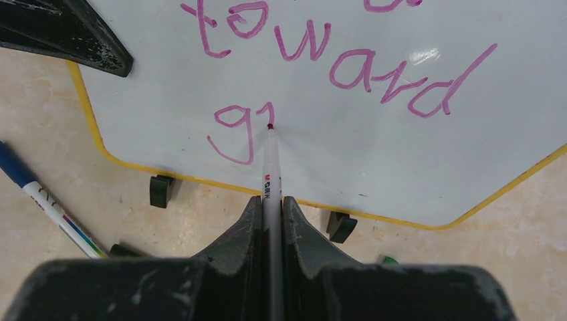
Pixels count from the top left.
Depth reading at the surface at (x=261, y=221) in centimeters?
About 10.5 centimeters.
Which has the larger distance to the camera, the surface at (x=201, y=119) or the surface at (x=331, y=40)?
The surface at (x=201, y=119).
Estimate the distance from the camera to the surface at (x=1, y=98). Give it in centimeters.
About 23.0 centimeters.
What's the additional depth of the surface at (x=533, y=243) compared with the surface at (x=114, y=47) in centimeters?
About 15.2 centimeters.
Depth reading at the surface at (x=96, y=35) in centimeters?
About 13.8 centimeters.
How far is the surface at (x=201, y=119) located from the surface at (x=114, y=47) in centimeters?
About 5.9 centimeters.
